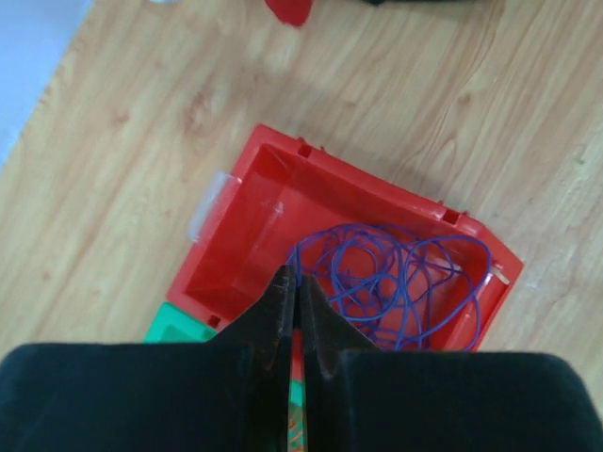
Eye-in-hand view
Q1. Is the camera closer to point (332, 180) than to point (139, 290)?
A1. yes

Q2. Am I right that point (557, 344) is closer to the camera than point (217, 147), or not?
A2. yes

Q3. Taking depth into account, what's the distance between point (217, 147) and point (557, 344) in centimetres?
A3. 28.5 cm

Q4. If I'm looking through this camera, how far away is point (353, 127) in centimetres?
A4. 31.0 cm

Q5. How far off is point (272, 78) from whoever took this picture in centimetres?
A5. 32.6 cm

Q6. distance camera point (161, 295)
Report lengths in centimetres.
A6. 32.6 cm

